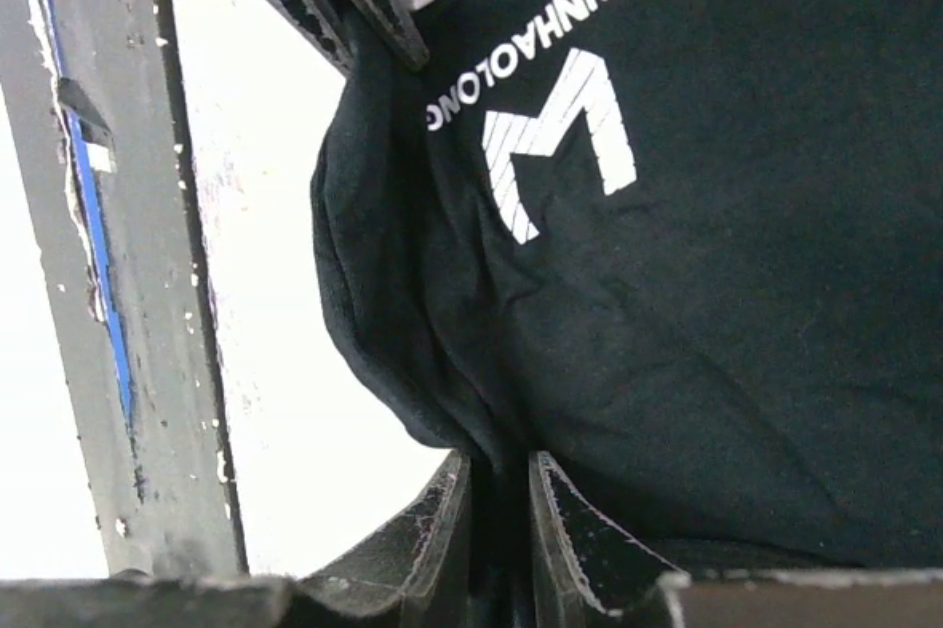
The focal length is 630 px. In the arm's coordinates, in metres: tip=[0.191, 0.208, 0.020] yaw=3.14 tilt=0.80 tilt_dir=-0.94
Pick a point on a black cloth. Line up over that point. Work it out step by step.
Black cloth: pixel (700, 245)
Spot straight below the gripper: (500, 469)
Gap right in the image ≈ 0.043 m
Gap up in the image ≈ 0.053 m
Image right, in the arm's axes = (cos(yaw), sin(yaw)) = (cos(3.14), sin(3.14)) = (-1.000, 0.002)
Image up, in the arm's axes = (-sin(yaw), cos(yaw)) = (-0.002, -1.000)
Move = gap right * image right + gap up * image up = 0.043 * (-1.000, 0.002) + 0.053 * (-0.002, -1.000) = (-0.043, -0.053) m
Goal = tip + move = (0.191, 0.208) + (-0.043, -0.053) = (0.148, 0.155) m
Distance to move = sqrt((-0.043)^2 + (-0.053)^2) = 0.068 m
Lined up already (within 0.02 m)? 0.068 >= 0.02, so no
